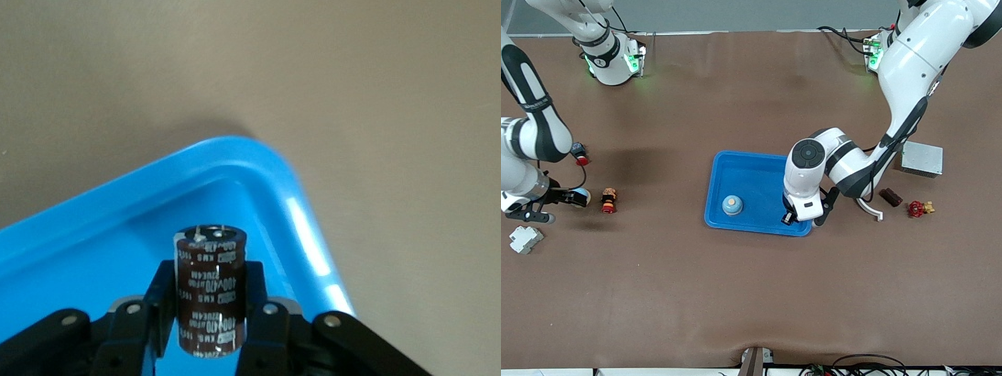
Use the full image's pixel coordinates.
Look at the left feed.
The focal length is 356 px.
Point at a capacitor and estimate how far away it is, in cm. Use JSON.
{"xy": [208, 289], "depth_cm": 13.5}
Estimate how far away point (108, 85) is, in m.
0.19
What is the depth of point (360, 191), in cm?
20.3
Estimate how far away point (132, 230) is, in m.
0.19
